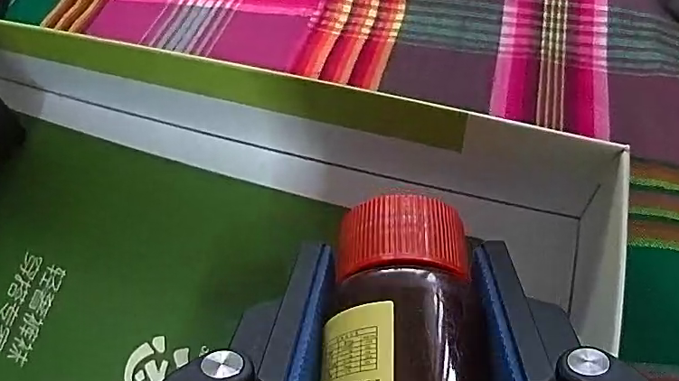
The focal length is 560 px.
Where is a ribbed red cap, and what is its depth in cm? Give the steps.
Pixel: (393, 227)
Edge pixels: (339, 237), (464, 234)
Apparent span = sqrt((464 - 339)^2 + (237 - 234)^2) = 125 px
Physical span: about 2.5 cm
Distance from the camera = focal length * physical span / apparent span = 560 * 2.5 / 125 = 11.2 cm
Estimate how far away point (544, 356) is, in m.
0.077
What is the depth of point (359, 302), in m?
0.094
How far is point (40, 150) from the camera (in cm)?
15.5
